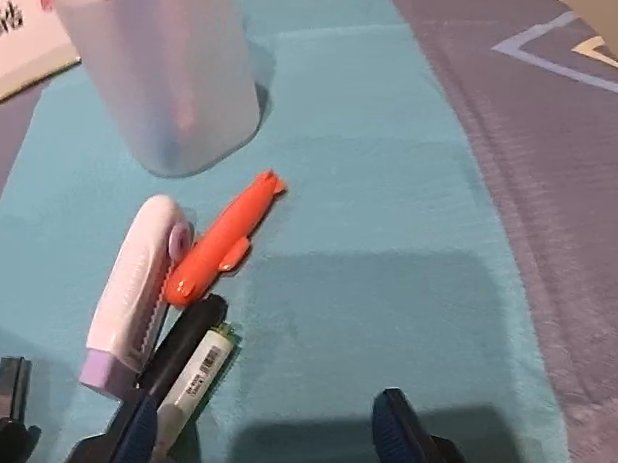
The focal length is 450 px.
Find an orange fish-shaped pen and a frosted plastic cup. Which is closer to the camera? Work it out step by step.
Orange fish-shaped pen: at (224, 246), depth ≈ 16.9 cm
Frosted plastic cup: at (164, 53), depth ≈ 14.8 cm
Depths: 14.8 < 16.9
Answer: frosted plastic cup
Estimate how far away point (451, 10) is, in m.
0.249
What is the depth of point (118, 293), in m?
0.148
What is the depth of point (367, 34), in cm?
24.2
